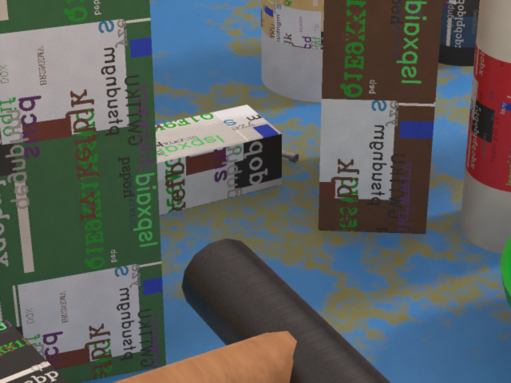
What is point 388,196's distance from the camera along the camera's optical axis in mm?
725

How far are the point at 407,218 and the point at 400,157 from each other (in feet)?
0.129

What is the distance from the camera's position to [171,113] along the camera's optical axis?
0.877m

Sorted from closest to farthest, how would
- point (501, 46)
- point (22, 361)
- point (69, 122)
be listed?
1. point (22, 361)
2. point (69, 122)
3. point (501, 46)

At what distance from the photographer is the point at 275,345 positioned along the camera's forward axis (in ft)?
1.180

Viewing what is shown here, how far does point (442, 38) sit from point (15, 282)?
0.466m

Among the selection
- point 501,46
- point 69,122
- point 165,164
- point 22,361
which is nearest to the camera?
point 22,361

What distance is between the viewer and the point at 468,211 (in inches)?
28.53

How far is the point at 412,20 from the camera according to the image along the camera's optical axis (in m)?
0.673

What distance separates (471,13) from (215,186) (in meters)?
0.273

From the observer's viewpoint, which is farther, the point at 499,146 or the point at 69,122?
the point at 499,146

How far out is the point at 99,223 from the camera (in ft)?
1.892

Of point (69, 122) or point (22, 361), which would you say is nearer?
point (22, 361)

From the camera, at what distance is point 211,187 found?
763mm

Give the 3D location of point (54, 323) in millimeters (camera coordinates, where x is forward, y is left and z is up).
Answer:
(594, 93, -61)

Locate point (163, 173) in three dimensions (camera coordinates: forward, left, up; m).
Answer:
(0.742, 0.054, 0.010)

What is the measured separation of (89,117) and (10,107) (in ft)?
0.113

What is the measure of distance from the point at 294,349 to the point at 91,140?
0.223 meters

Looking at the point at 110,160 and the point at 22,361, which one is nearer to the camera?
the point at 22,361

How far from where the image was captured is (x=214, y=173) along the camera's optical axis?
2.491ft

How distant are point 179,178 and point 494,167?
0.183 meters

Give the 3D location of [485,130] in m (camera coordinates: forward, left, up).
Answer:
(0.691, -0.124, 0.033)

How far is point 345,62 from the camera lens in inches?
27.04
